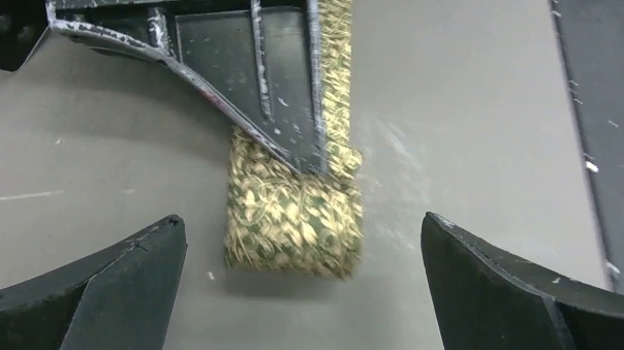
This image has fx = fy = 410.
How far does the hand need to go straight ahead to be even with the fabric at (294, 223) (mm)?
6 millimetres.
